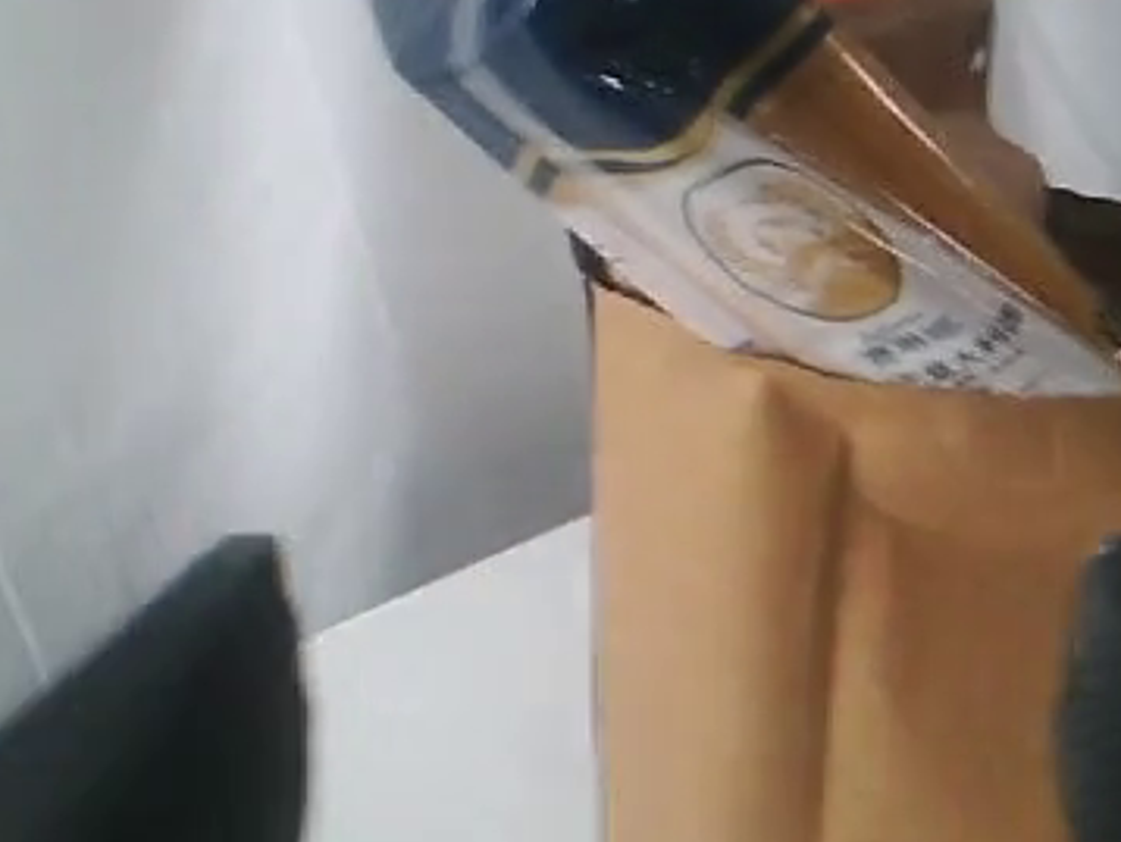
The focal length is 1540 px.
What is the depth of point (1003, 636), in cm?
29.8
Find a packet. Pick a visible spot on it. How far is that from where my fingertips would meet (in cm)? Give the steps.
Where the fingertips would meet: pixel (690, 644), depth ≈ 12.0 cm
Packet: pixel (599, 23), depth ≈ 24.3 cm
Forward = object depth - fingertip depth = 24.3 - 12.0 = 12.3 cm
Right of the fingertips ≈ -1.3 cm
Down from the fingertips ≈ -6.5 cm
Straight-line distance = √(forward² + right² + down²) = √(12.3² + (-1.3)² + (-6.5)²) = 14.0 cm
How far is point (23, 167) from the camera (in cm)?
73.6
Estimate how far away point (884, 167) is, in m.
0.277
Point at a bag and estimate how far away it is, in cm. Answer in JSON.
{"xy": [837, 561], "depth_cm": 30.4}
